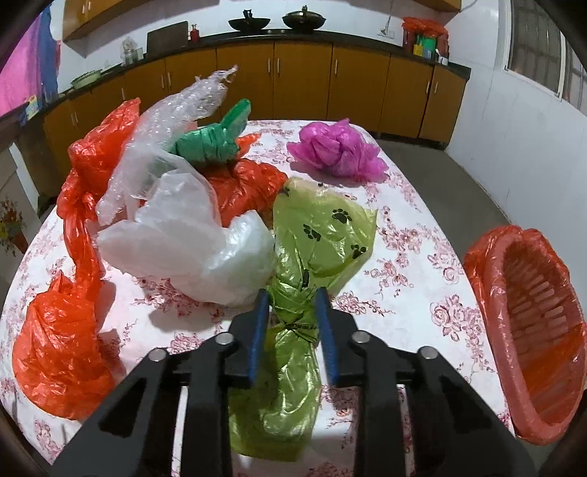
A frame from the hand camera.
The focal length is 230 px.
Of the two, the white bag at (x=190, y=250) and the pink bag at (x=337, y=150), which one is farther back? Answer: It's the pink bag.
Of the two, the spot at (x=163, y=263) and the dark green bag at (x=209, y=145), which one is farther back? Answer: It's the dark green bag at (x=209, y=145).
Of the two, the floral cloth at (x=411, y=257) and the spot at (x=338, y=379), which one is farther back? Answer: It's the floral cloth at (x=411, y=257).
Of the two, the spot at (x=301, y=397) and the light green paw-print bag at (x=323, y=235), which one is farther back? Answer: It's the light green paw-print bag at (x=323, y=235).
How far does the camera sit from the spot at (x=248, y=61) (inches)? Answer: 43.9 in, roughly.
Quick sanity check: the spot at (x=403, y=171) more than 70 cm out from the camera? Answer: yes
